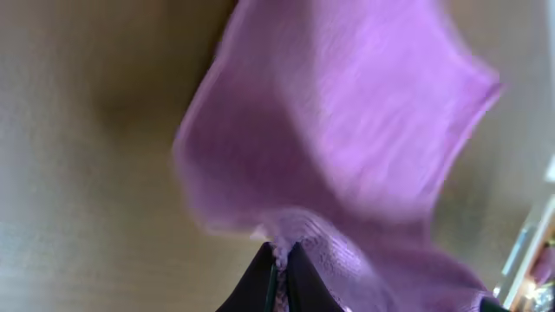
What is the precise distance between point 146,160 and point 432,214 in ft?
1.115

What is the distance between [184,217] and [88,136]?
0.061m

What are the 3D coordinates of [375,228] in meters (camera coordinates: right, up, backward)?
(0.096, -0.072, -0.281)

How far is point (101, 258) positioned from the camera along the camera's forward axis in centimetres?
13.1

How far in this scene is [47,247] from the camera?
11.7cm

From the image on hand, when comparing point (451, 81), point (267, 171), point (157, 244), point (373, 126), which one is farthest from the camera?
point (451, 81)

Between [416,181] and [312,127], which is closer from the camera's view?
[312,127]

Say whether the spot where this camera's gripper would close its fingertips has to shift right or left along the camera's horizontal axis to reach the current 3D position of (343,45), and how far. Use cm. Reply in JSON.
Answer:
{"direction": "right", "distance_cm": 4.3}

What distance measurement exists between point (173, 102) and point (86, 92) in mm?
35

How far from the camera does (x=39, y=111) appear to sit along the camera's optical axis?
0.105 meters

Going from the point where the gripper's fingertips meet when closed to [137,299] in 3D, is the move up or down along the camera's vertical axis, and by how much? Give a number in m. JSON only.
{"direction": "down", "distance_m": 0.042}

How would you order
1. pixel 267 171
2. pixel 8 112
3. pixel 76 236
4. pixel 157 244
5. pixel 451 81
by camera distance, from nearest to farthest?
1. pixel 8 112
2. pixel 76 236
3. pixel 157 244
4. pixel 267 171
5. pixel 451 81

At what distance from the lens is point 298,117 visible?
181mm

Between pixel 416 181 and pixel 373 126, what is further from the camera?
pixel 416 181

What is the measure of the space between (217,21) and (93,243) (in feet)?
0.389

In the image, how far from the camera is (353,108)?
21.0cm

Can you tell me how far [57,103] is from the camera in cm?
10.7

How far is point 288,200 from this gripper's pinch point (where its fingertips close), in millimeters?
100

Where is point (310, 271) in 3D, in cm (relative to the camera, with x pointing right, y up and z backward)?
(0.8, -2.9, -7.1)

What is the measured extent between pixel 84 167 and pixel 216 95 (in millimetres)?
67

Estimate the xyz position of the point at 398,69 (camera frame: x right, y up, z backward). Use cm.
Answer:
(9.6, 7.0, -22.6)

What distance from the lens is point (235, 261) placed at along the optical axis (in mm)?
182

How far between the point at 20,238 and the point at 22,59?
2.73 inches

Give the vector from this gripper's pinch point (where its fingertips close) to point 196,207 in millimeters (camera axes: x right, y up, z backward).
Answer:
(-45, 6, -59)

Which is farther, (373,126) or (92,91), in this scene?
(373,126)

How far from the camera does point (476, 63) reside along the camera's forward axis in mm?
303

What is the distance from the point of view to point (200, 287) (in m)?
0.170
